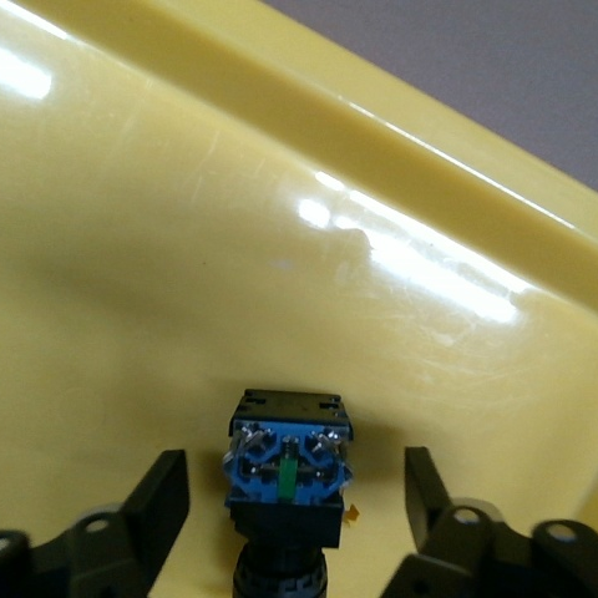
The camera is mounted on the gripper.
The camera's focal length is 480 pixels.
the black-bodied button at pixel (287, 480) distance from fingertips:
3.2 centimetres
